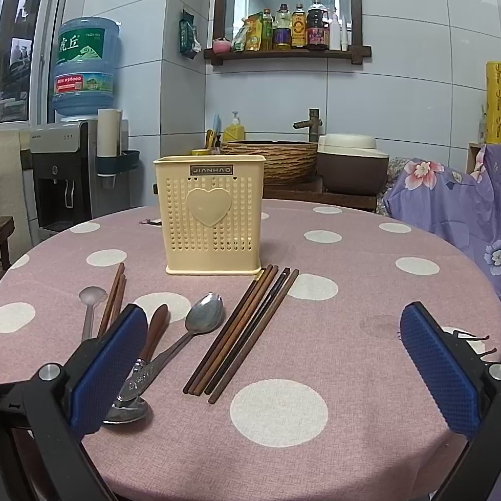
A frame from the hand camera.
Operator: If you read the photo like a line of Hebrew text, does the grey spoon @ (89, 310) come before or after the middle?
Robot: after
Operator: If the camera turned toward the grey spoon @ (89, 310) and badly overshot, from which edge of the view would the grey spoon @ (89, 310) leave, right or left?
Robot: right
